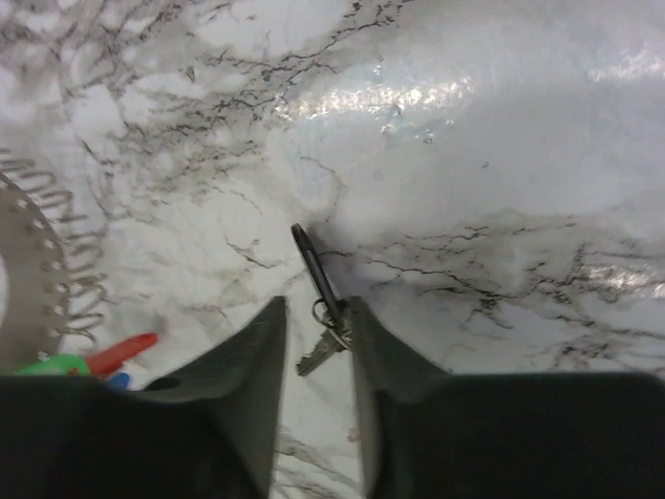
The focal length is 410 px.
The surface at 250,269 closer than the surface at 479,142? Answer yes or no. No
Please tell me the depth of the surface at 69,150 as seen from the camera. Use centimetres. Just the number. 24.0
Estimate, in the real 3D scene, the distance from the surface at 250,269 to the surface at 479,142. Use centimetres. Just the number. 11.7
